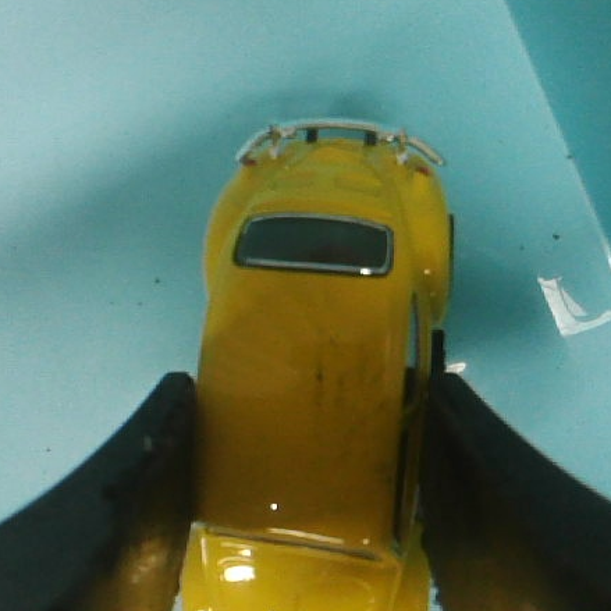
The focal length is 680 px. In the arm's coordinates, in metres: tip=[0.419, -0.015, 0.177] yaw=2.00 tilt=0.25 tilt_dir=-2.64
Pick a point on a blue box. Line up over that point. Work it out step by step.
Blue box: pixel (31, 166)
Where the gripper would land: (306, 458)
Gap right in the image ~ -0.069 m
Gap up in the image ~ 0.049 m
Image right, in the arm's axes = (cos(yaw), sin(yaw)) = (cos(2.00), sin(2.00)) = (-0.416, 0.909)
Image up, in the arm's axes = (-sin(yaw), cos(yaw)) = (-0.909, -0.416)
Move = gap right * image right + gap up * image up = -0.069 * (-0.416, 0.909) + 0.049 * (-0.909, -0.416) = (-0.016, -0.083) m
New position = tip + move = (0.419, -0.015) + (-0.016, -0.083) = (0.403, -0.098) m
Distance to move = sqrt((-0.016)**2 + (-0.083)**2) = 0.085 m
Lined up to begin with (within 0.02 m)? 0.085 >= 0.02, so no
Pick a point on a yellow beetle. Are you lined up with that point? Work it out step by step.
Yellow beetle: pixel (315, 376)
Where the gripper would land: (306, 458)
Gap right in the image ~ 0.001 m
Gap up in the image ~ 0.018 m
Image right, in the arm's axes = (cos(yaw), sin(yaw)) = (cos(2.00), sin(2.00)) = (-0.416, 0.909)
Image up, in the arm's axes = (-sin(yaw), cos(yaw)) = (-0.909, -0.416)
Move = gap right * image right + gap up * image up = 0.001 * (-0.416, 0.909) + 0.018 * (-0.909, -0.416) = (-0.017, -0.007) m
New position = tip + move = (0.419, -0.015) + (-0.017, -0.007) = (0.402, -0.022) m
Distance to move = sqrt((-0.017)**2 + (-0.007)**2) = 0.018 m
Lined up (within 0.02 m)? 0.018 < 0.02, so yes
